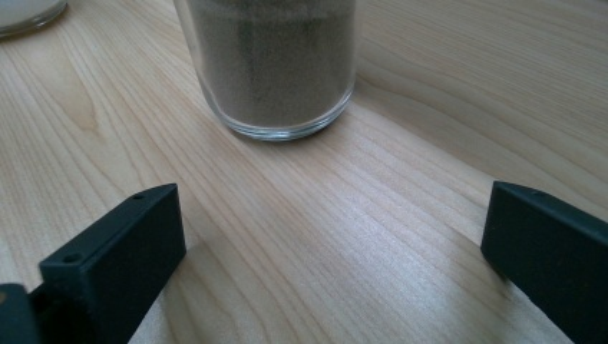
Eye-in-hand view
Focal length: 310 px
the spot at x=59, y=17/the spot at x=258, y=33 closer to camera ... the spot at x=258, y=33
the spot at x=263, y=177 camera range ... 13.5 centimeters
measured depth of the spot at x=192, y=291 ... 10.5 centimeters
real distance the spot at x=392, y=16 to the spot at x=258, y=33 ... 15.7 centimeters
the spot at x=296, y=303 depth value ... 10.3 centimeters
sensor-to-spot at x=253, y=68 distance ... 11.7 centimeters
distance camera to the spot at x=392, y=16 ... 22.5 centimeters
